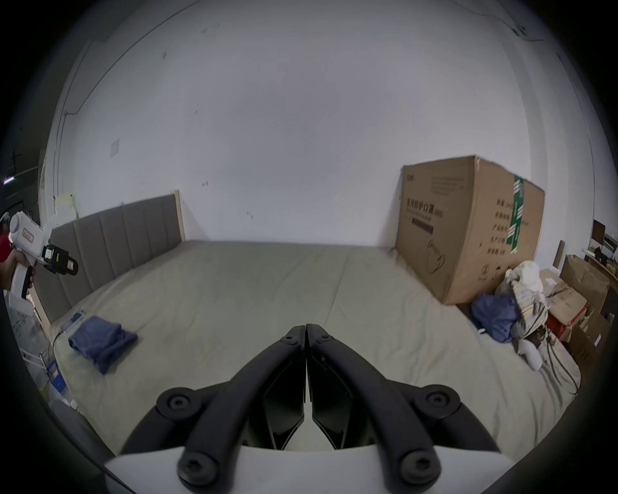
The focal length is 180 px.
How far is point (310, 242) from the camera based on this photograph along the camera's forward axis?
3.724ft

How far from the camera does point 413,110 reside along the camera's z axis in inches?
30.50

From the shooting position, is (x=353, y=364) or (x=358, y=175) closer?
(x=353, y=364)

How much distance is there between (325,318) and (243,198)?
2.982ft

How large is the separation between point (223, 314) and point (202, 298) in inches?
5.18

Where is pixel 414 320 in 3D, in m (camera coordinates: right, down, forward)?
(0.310, 0.214, 0.456)

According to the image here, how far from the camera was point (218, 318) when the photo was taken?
0.46m

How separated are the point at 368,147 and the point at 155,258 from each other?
55.98 inches

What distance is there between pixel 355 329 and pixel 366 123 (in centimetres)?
103.3

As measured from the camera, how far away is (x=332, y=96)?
2.679ft

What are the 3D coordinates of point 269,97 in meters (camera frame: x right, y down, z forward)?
(-0.242, -0.907, 0.846)

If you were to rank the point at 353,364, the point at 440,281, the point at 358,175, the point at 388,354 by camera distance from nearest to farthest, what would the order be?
1. the point at 353,364
2. the point at 388,354
3. the point at 440,281
4. the point at 358,175

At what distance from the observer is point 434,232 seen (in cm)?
62.1

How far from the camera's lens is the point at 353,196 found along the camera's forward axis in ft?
3.34

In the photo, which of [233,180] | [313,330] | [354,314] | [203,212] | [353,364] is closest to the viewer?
[353,364]

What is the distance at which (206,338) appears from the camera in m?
0.39

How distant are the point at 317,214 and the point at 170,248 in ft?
3.40

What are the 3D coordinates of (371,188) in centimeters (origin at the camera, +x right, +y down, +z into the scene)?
(36.2, -34.1, 99.0)

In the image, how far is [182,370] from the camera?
28.1 cm

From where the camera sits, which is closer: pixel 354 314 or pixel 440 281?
pixel 354 314

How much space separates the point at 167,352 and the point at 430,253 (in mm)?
938

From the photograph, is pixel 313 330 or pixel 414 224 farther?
pixel 414 224

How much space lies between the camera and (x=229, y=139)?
95.8cm
